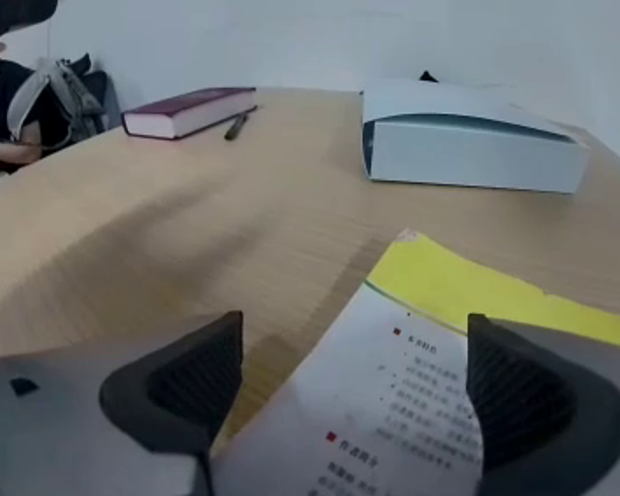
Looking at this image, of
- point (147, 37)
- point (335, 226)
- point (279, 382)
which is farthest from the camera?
point (147, 37)

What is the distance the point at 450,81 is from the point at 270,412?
0.703 m

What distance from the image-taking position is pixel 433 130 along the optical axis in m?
0.192

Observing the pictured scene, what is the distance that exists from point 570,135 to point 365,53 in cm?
57.0

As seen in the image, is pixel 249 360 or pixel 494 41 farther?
pixel 494 41

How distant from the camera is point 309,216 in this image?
8.32 inches

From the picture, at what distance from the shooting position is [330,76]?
642 millimetres

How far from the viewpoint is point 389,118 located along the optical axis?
20.0cm

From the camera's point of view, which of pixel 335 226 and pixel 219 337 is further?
pixel 335 226

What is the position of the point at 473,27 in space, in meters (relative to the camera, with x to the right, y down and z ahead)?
(0.362, -0.484, 0.387)

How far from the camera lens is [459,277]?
132mm

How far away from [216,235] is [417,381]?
16.3 cm

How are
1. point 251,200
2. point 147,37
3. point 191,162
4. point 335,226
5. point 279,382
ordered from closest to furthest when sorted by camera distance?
point 279,382
point 335,226
point 251,200
point 191,162
point 147,37

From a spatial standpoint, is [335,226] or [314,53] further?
[314,53]

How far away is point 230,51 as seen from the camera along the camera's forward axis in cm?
73.3

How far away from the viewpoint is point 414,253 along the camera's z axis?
0.485 ft

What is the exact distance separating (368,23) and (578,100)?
56.4 centimetres

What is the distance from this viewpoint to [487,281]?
12.8 centimetres

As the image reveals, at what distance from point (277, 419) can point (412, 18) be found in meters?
0.734

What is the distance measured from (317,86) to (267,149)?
499 millimetres

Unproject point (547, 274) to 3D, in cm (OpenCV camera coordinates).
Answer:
(15.6, 2.6, 13.9)

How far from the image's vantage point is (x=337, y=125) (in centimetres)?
39.5

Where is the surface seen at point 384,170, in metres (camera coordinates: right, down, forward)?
(0.068, -0.070, 0.229)
